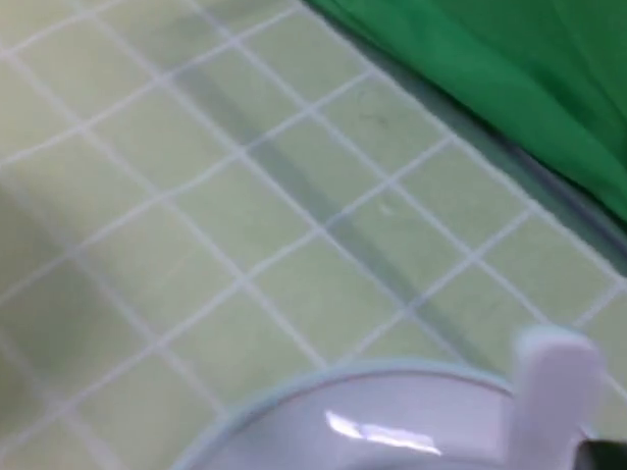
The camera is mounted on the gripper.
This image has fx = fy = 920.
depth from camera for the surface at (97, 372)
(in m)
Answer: about 0.325 m
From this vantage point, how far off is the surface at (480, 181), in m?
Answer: about 0.398 m
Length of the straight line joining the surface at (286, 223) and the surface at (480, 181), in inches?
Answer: about 3.5 in
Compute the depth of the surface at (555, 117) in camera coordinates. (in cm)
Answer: about 38.4 cm
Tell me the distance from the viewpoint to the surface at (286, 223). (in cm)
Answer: about 37.2 cm
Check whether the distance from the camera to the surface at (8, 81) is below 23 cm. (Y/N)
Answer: N
